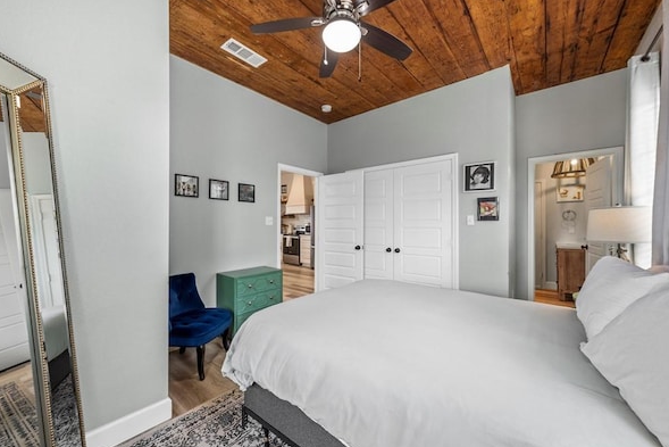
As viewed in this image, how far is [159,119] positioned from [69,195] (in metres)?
0.65

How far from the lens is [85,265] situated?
1.46 metres

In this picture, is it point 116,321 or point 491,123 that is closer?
point 116,321

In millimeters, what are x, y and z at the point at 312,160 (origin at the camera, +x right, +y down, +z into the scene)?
(-334, -957, 4365)

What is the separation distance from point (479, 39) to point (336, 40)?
1694 millimetres

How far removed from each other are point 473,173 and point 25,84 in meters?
3.47

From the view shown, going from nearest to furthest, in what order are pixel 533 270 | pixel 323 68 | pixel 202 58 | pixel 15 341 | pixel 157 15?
pixel 15 341
pixel 157 15
pixel 323 68
pixel 202 58
pixel 533 270

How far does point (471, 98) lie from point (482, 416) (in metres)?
3.29

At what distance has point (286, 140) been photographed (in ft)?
12.9

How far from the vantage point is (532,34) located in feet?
7.99

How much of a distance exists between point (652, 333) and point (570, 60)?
10.3ft

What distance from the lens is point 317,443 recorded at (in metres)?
1.22

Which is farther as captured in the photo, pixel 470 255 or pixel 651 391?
pixel 470 255

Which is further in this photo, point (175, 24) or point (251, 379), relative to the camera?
point (175, 24)

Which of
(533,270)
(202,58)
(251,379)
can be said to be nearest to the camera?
(251,379)

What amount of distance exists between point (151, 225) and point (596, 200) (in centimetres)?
473

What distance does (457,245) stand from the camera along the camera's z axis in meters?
3.27

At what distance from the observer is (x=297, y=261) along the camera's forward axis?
317 inches

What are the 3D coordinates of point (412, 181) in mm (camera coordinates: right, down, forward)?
(979, -531, 3600)

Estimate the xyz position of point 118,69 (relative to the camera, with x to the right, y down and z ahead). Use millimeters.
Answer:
(-1194, -849, 1577)

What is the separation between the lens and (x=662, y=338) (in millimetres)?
754

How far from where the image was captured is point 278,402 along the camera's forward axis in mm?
1359

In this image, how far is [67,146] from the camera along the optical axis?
4.58 ft
